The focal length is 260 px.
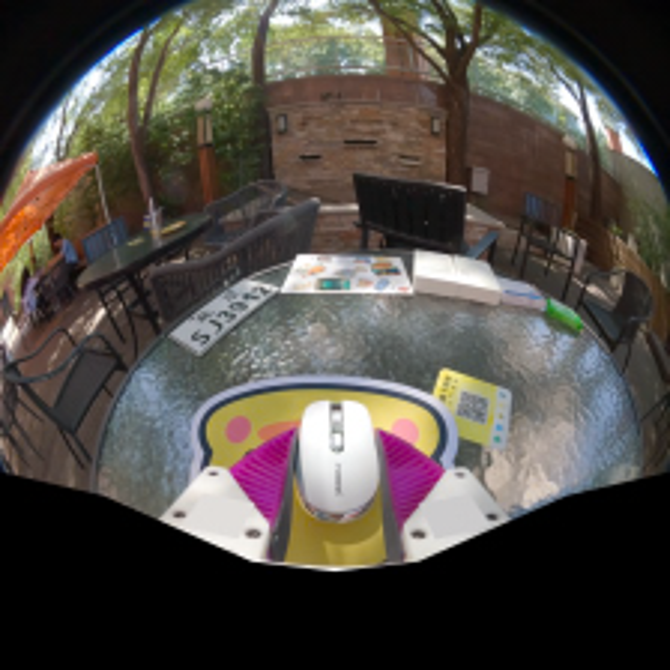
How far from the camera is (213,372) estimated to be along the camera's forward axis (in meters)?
0.279

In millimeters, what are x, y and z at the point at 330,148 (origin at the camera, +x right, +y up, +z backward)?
(-72, 2705, -3100)

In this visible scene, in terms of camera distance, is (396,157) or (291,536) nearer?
(291,536)

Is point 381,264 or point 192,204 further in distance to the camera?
point 192,204

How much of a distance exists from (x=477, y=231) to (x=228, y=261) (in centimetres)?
219.8

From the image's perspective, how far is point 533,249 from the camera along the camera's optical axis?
2501 millimetres

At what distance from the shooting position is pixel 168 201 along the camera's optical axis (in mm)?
3096

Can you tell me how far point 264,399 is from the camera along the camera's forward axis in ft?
0.815

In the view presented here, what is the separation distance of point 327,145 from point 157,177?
2.720 m

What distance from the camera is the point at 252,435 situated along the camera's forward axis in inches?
8.53

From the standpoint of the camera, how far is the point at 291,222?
661mm

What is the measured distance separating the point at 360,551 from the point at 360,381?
6.63 inches

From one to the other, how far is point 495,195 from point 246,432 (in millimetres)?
4903

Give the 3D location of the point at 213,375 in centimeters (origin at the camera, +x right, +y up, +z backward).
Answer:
(-14.0, -4.7, -27.6)

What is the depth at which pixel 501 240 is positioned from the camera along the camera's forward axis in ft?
8.501

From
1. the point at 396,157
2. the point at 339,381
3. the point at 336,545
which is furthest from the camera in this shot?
the point at 396,157

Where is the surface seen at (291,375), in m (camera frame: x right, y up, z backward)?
(-0.047, -0.044, -0.277)

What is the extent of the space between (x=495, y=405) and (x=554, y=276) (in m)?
3.051

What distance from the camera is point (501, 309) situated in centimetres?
36.3

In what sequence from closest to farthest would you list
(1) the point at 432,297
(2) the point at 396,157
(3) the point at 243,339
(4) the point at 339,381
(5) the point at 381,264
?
(4) the point at 339,381 < (3) the point at 243,339 < (1) the point at 432,297 < (5) the point at 381,264 < (2) the point at 396,157

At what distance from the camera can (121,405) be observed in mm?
231

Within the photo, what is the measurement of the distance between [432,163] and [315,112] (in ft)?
6.180

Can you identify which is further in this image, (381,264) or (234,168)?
(234,168)
